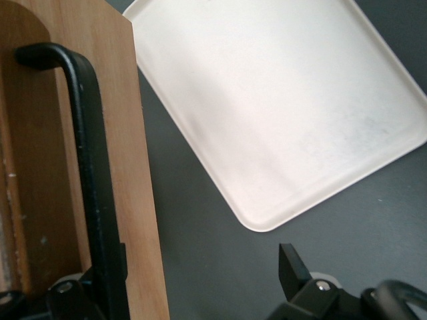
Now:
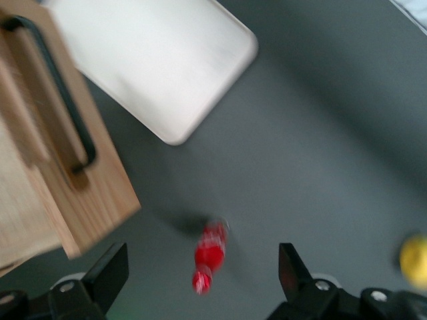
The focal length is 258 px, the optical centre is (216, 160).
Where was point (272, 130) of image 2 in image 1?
[414, 260]
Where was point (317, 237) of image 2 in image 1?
out of view
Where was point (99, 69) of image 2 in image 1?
[180, 97]
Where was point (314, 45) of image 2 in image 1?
out of view
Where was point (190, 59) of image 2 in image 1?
[317, 120]
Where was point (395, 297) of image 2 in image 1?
on the gripper
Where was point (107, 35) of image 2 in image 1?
[206, 55]
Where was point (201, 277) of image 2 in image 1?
out of view
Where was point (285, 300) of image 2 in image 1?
on the gripper
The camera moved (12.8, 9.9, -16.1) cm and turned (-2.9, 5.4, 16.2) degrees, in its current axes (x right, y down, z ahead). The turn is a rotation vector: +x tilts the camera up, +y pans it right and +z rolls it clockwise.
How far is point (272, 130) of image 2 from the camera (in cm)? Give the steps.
Same point in image 1: (414, 260)
Lens distortion: small
Without the rotation = (414, 260) rotated by (2.9, -5.4, -16.2) degrees = (392, 188)
Parallax in x = 392 − 272 = 120 px
Pixels from centre = 392 − 216 = 176 px
Depth = (focal length × move right − pixels from centre × move ahead) / parallax = (258 × 12.8 − 176 × (-16.1)) / 120 = (3302.4 − (-2833.6)) / 120 = 6136 / 120 = 51.1 cm
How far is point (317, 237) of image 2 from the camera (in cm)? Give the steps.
Same point in image 1: out of view, so can't triangulate
Depth by eye ≈ 53.5 cm
